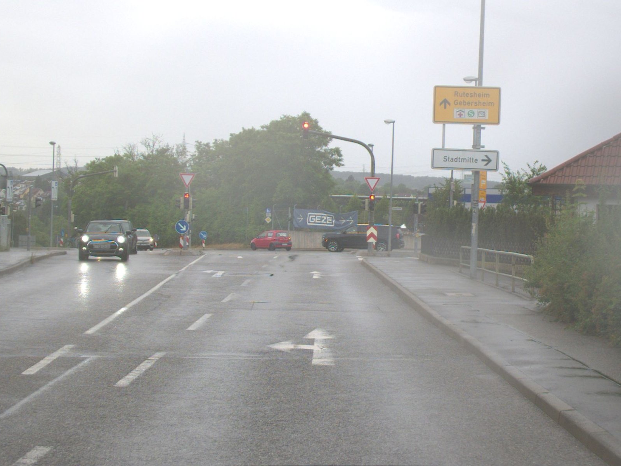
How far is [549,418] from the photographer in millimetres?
9997

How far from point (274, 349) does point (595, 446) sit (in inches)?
260

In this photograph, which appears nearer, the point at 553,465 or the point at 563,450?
the point at 553,465

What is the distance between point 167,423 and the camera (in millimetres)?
9433

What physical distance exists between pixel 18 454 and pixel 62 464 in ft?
1.50

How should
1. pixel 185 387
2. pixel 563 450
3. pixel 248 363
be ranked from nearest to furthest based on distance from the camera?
pixel 563 450 < pixel 185 387 < pixel 248 363

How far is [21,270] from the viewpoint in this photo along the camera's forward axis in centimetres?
3305

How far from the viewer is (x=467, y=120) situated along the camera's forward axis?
31.6 metres

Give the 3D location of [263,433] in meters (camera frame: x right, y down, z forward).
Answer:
(-0.32, 1.36, 9.10)

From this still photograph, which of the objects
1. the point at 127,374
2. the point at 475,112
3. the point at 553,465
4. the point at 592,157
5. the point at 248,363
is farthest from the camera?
the point at 592,157

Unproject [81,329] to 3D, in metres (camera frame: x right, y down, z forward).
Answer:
(-2.94, 1.24, 17.15)

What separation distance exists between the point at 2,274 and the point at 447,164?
10633 millimetres

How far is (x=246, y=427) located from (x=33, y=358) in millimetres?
4836

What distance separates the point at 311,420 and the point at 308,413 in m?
0.38

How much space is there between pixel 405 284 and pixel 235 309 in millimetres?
8021

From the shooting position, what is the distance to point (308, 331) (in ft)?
56.3

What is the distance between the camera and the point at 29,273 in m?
31.9

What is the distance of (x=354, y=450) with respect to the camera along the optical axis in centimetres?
856

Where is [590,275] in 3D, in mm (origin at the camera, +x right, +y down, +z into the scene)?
(3556, 529, 16831)

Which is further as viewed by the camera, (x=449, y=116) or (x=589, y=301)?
(x=449, y=116)

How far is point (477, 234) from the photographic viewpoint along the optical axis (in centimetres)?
4085

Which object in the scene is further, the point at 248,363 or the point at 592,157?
the point at 592,157

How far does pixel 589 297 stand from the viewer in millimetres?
16542
